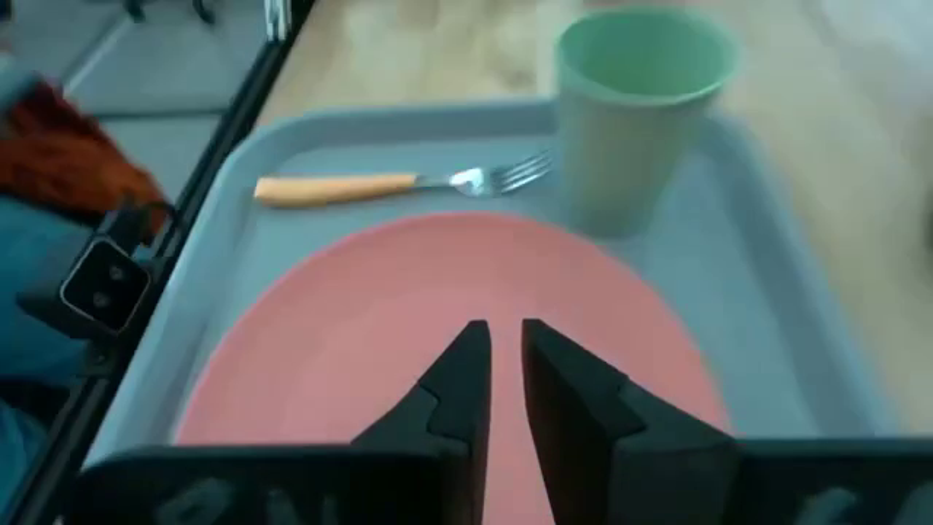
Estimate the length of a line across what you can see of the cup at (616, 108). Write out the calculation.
Actual size ≈ 7.0 cm
Edges: (557, 75), (685, 148)
Apparent size = √((685 - 557)² + (148 - 75)²) = 147 px
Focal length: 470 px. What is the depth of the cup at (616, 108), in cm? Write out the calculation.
Distance from the camera = focal length · actual size / apparent size = 470 · 7.0 / 147 = 22.4 cm
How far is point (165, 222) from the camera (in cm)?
30.2
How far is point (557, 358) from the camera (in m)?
0.085
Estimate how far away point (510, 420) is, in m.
0.223
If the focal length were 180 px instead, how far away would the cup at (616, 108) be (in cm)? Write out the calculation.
Distance from the camera = focal length · actual size / apparent size = 180 · 7.0 / 147 = 8.6 cm
